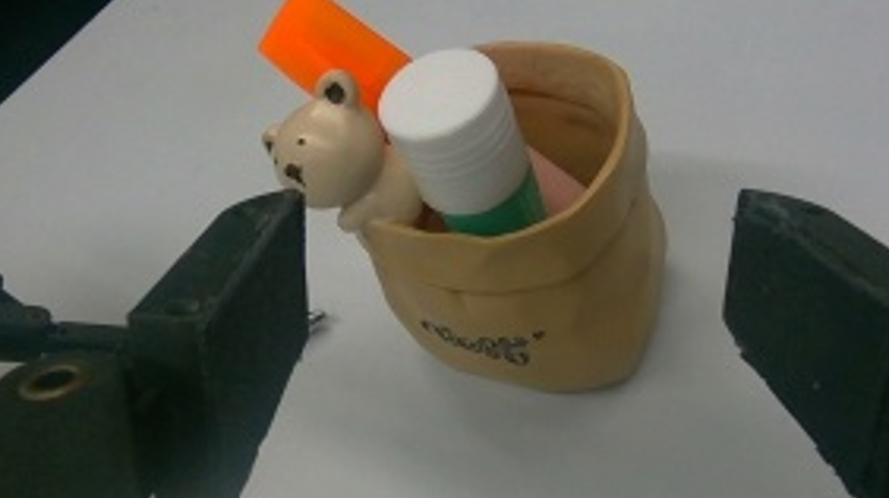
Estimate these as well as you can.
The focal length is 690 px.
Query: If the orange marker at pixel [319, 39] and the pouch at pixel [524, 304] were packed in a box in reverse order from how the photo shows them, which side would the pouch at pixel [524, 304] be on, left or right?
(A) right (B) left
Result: B
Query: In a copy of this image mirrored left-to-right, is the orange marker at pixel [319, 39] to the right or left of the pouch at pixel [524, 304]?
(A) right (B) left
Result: A
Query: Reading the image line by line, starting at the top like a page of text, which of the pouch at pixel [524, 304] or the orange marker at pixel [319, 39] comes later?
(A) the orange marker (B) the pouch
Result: B
